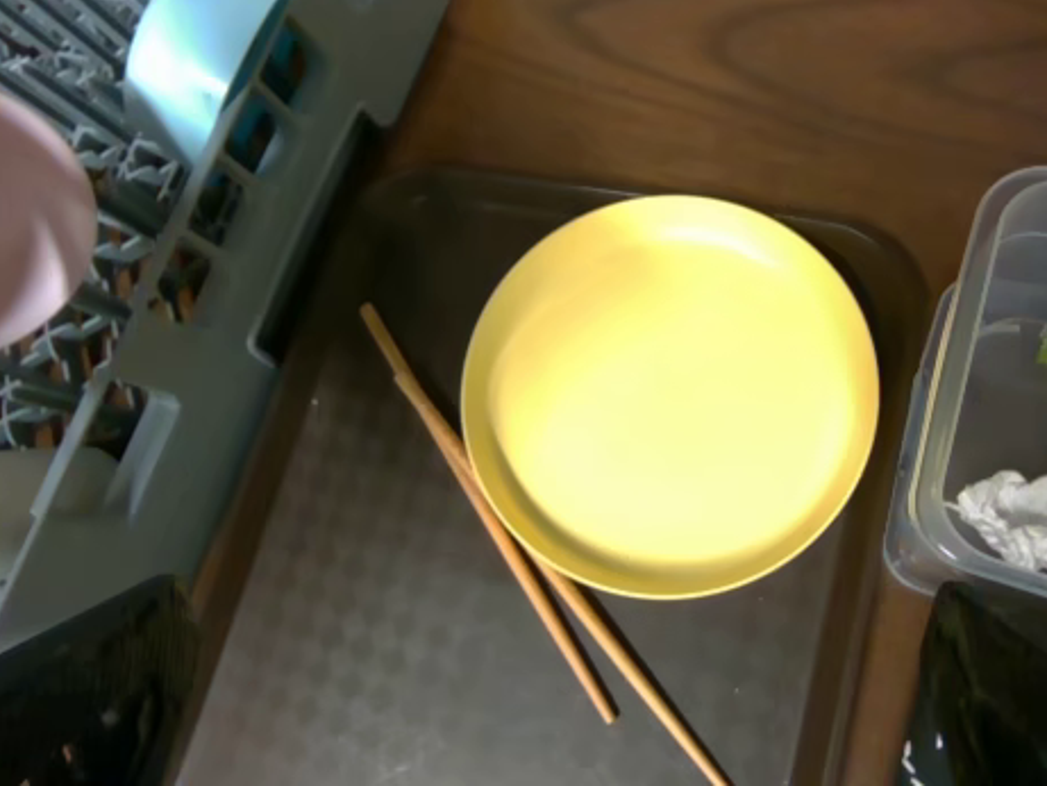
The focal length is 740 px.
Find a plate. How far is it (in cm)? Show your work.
Location: (671, 380)
Edges: (462, 396), (877, 396)
Apparent size = 877 - 462 = 415 px
Actual size: about 18.7 cm
Distance from the camera = focal length * actual size / apparent size = 740 * 18.7 / 415 = 33.3 cm
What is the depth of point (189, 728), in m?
0.358
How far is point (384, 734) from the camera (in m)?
0.335
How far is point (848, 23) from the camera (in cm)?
38.0
